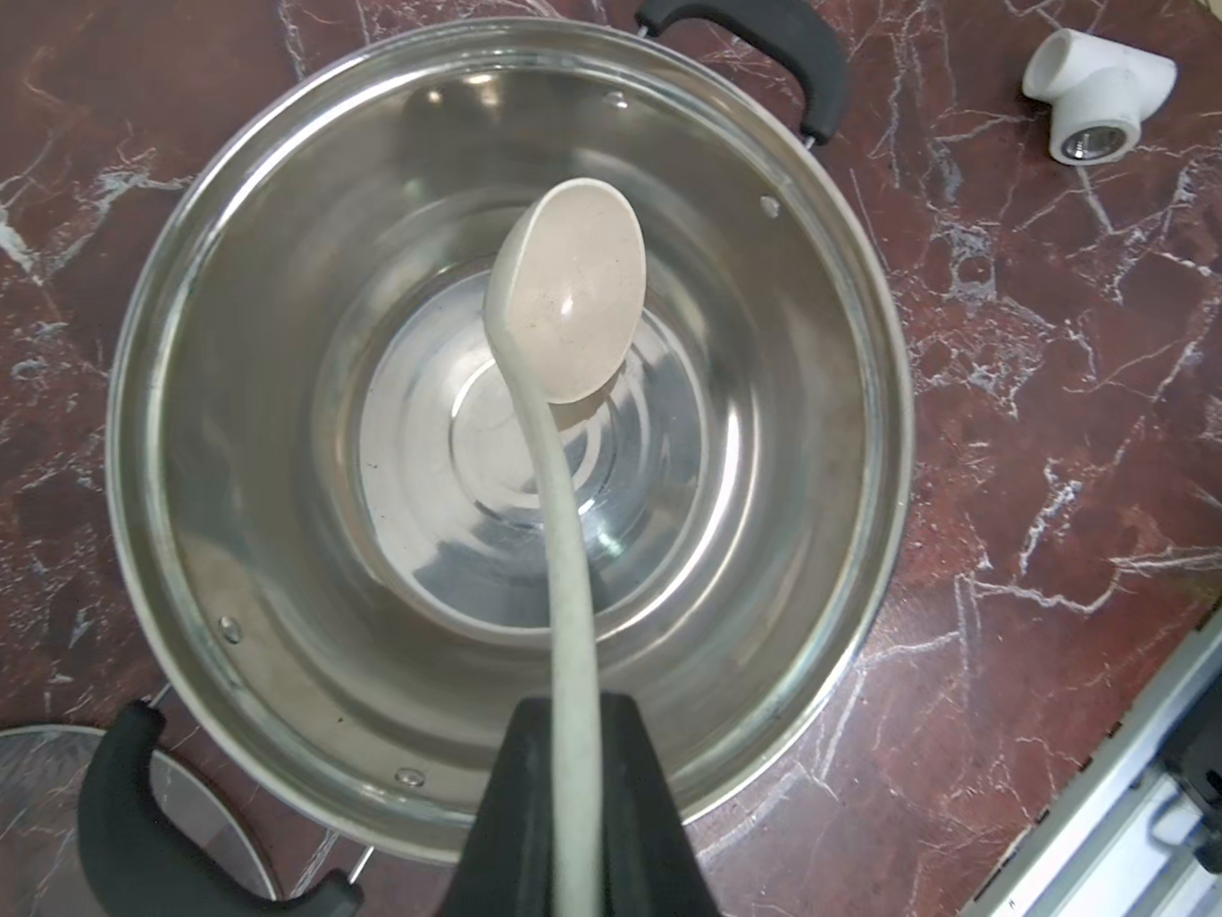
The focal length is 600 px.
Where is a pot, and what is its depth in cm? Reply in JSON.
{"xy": [326, 505], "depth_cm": 26.1}
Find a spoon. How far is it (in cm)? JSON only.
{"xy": [564, 297], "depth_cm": 25.6}
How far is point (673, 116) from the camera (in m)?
0.233
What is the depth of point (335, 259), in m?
0.251
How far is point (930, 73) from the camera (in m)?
0.364
